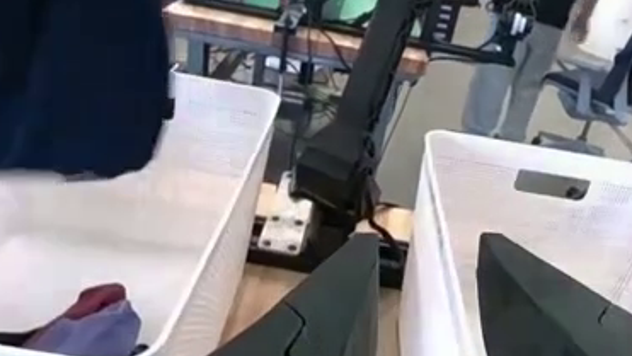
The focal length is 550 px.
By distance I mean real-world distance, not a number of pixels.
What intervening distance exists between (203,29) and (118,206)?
40.61 inches

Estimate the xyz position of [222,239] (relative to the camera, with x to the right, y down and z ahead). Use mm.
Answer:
(-61, 40, 378)

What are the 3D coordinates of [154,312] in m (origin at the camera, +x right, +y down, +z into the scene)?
(-0.159, 0.134, 0.576)

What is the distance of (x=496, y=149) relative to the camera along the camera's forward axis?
1.767 feet

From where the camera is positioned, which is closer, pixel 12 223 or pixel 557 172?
pixel 557 172

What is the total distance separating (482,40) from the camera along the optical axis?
1645 millimetres

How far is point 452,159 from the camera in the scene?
54.5 cm

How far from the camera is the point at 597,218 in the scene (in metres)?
0.56

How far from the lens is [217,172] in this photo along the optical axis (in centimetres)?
61.2

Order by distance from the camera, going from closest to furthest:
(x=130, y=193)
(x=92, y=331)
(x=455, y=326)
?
1. (x=455, y=326)
2. (x=92, y=331)
3. (x=130, y=193)

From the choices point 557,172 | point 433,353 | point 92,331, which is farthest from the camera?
point 557,172

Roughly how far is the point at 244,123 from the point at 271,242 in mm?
167

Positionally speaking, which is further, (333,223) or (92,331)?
(333,223)

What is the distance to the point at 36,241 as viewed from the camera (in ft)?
2.13

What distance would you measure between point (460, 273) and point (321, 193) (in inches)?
7.11

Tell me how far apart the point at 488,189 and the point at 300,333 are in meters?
0.53

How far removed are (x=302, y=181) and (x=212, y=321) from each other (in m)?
0.21

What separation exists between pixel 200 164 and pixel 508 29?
1145 millimetres

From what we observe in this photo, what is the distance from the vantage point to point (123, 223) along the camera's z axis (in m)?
0.65

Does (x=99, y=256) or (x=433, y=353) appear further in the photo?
(x=99, y=256)

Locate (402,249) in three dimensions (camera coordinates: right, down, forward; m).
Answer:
(0.112, 0.091, 0.700)

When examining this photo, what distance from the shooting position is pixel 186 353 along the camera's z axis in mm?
355

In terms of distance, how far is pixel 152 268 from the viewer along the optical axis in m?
0.63
